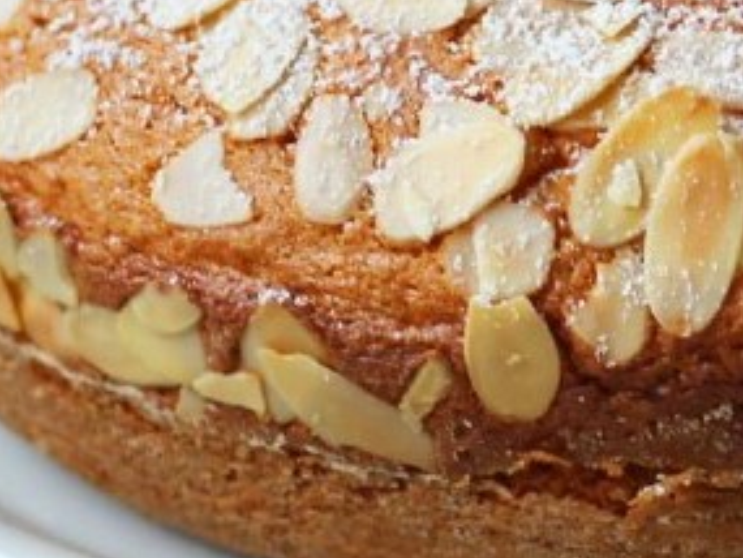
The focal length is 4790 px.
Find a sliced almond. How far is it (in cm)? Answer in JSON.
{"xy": [697, 230], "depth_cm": 48.7}
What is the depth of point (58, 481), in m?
0.533
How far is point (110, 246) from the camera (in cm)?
50.4
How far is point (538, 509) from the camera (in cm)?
49.8
